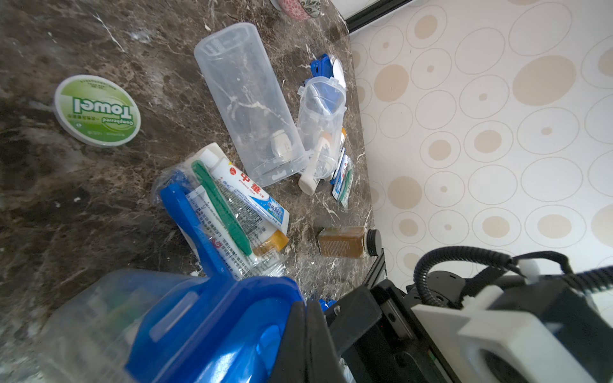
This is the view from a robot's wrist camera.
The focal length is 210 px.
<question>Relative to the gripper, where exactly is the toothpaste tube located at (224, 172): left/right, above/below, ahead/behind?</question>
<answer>left 6.7 centimeters, up 1.9 centimeters, forward 10.8 centimeters</answer>
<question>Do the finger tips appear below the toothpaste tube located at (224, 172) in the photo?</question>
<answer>yes</answer>
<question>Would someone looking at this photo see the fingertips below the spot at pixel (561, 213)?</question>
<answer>yes</answer>
